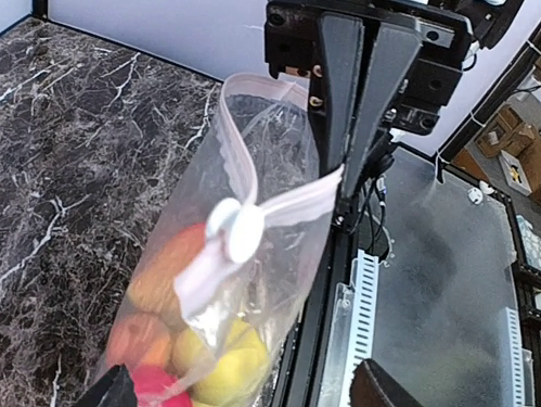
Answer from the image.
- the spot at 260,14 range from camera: 65.2 cm
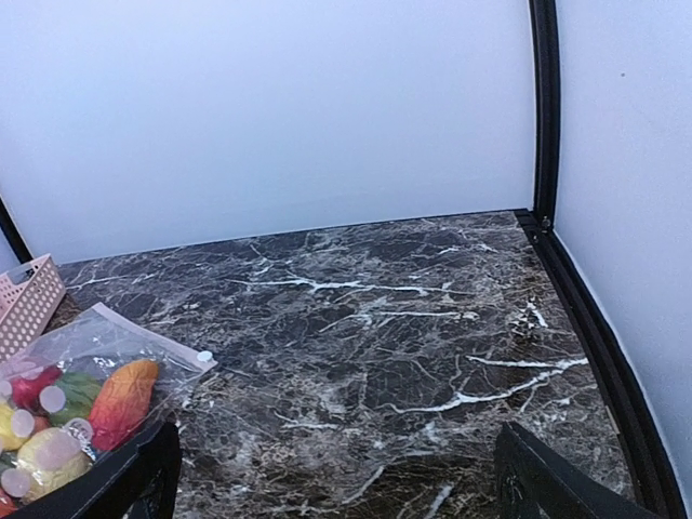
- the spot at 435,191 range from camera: 55.3 cm
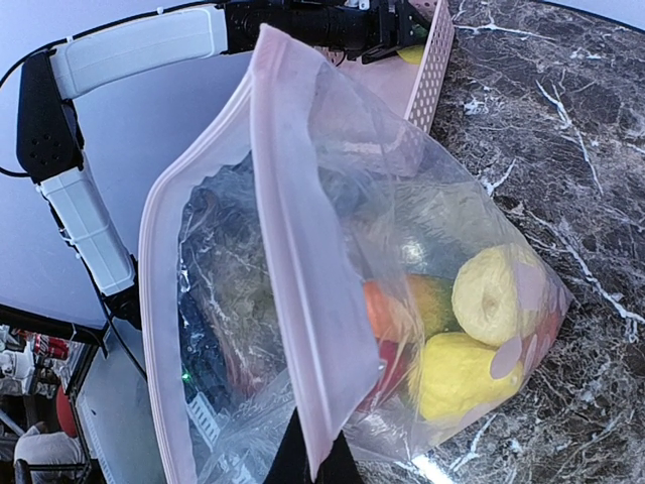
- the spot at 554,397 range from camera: 24.0 cm
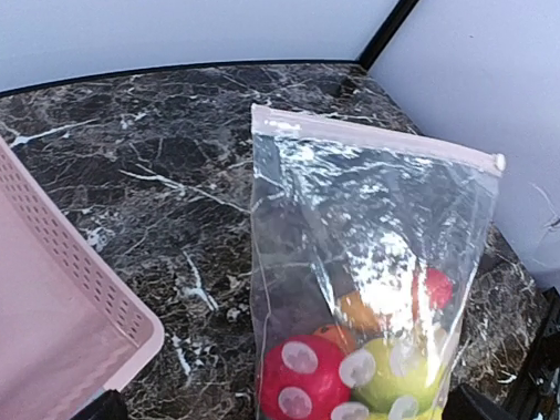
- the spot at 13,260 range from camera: 29.6 cm
